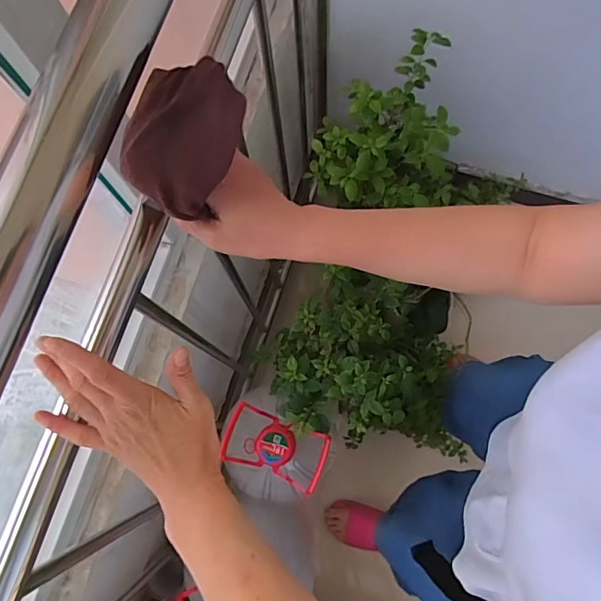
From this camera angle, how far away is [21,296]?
0.600 meters

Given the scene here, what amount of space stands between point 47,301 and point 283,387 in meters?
0.406

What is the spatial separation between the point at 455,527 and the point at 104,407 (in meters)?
0.529

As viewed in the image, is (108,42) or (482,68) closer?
(108,42)

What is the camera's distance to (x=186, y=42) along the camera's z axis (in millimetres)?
1060

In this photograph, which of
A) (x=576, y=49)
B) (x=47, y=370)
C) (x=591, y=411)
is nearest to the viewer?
(x=591, y=411)

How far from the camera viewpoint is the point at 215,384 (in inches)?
47.47

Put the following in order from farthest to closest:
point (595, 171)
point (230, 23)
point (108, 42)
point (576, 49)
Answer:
point (595, 171), point (576, 49), point (230, 23), point (108, 42)

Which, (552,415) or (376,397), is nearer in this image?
(552,415)

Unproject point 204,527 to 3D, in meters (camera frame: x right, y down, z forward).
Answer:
(-0.069, 0.164, 0.341)

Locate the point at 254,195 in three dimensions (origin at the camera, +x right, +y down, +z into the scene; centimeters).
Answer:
(-3.8, -8.5, 38.4)

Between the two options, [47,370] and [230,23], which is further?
[230,23]

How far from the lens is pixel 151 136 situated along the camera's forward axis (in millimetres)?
349

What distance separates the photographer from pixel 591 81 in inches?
44.30

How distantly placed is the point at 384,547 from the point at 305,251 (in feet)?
2.119

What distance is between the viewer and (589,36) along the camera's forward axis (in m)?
1.025

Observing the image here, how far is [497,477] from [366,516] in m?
0.829

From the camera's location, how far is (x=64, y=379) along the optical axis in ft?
1.236

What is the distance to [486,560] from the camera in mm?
447

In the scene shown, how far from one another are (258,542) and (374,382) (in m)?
0.494

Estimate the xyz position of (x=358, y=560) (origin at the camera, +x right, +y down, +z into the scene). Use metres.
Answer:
(0.202, 0.903, 1.646)

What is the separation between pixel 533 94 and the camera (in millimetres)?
1186

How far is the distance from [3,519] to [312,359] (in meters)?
0.482
